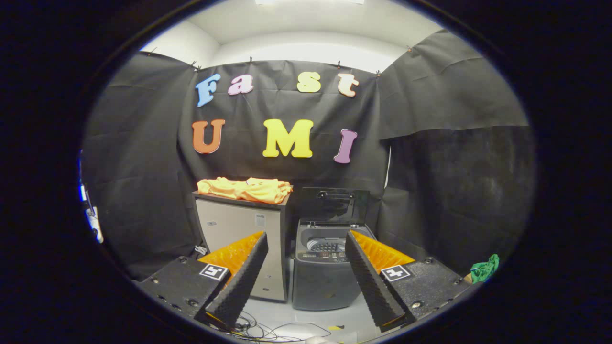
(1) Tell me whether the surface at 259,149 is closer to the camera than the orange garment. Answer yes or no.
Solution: no
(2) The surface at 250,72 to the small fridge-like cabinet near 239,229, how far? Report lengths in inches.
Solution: 51.0
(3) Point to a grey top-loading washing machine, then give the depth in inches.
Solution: 325,282, 21.4 inches
